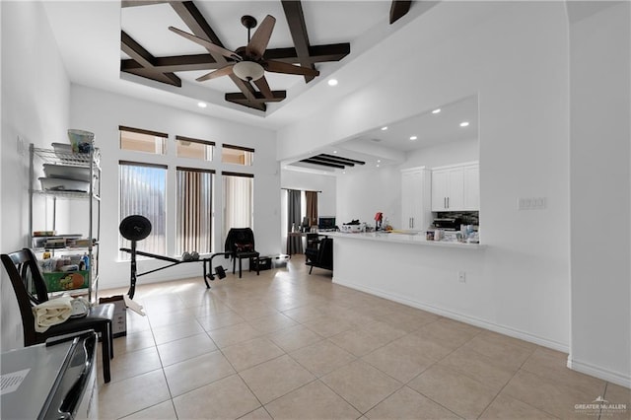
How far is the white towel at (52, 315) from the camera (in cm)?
171.5
